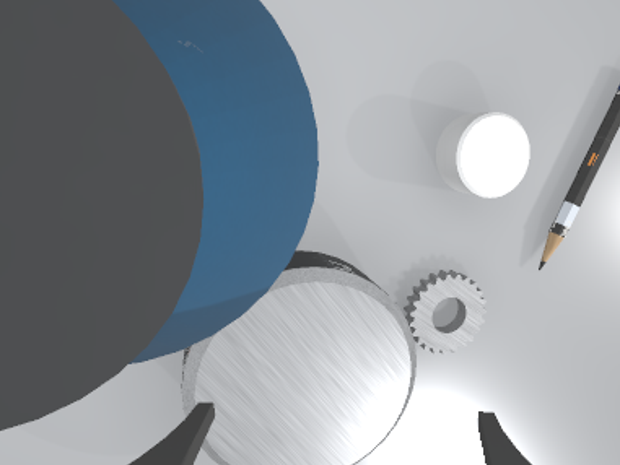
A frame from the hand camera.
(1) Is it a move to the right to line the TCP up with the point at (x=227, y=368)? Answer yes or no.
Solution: No
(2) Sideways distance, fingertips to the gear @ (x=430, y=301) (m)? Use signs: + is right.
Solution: 0.028
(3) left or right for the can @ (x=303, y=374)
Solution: left
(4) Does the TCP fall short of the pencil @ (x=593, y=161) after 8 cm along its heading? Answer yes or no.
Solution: Yes
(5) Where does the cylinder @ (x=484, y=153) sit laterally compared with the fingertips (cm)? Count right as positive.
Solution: 4.7
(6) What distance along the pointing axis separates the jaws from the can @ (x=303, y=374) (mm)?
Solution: 40
